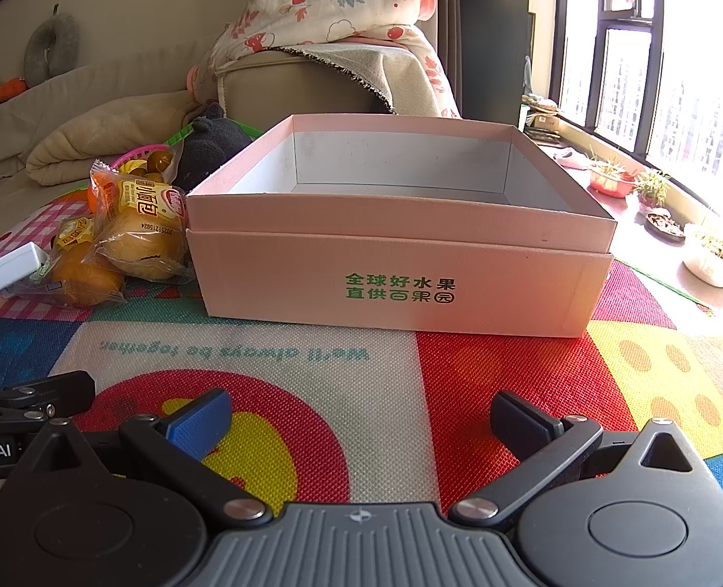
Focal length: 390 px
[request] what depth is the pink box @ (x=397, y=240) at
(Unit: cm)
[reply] 16.6 centimeters.
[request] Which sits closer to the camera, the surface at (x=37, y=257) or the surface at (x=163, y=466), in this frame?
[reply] The surface at (x=163, y=466).
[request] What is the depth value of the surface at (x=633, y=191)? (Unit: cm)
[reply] 182.8 centimeters.
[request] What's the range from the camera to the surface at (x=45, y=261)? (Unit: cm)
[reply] 19.1 centimeters.
